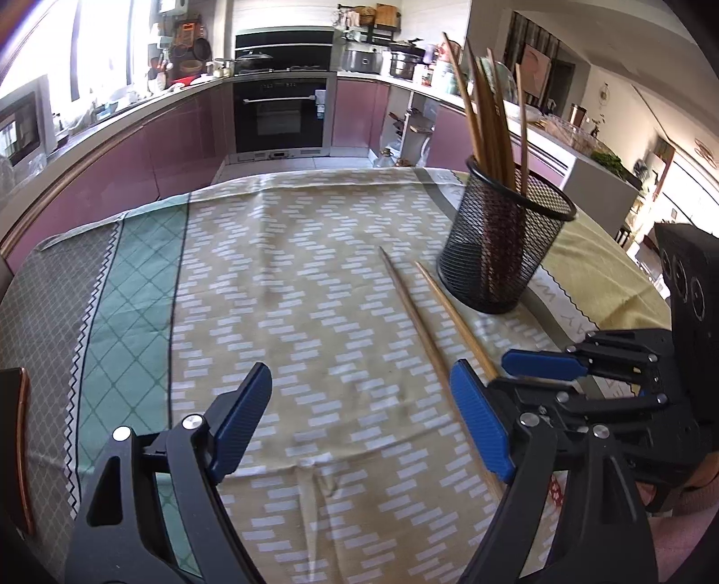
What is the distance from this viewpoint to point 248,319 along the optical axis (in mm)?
170

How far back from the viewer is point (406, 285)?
0.690 ft

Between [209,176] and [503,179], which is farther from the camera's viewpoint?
[209,176]

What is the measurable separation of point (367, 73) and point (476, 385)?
99.87 inches

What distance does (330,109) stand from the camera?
1.880 meters

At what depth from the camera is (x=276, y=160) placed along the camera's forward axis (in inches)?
81.57

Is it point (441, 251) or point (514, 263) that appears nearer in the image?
point (514, 263)

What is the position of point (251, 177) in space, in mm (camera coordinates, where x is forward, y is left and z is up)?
(278, 124, 129)

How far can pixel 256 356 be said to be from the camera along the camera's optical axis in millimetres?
154

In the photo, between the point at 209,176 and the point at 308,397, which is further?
the point at 209,176

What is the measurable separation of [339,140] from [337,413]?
240.9cm

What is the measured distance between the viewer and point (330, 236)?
0.787 ft

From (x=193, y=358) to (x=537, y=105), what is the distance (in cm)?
424.6

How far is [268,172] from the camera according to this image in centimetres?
191.3

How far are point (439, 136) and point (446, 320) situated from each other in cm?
129.6

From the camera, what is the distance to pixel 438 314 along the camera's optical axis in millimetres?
194

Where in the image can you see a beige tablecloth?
(288, 270)

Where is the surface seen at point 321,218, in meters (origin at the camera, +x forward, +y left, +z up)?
(0.258, 0.038, 0.070)
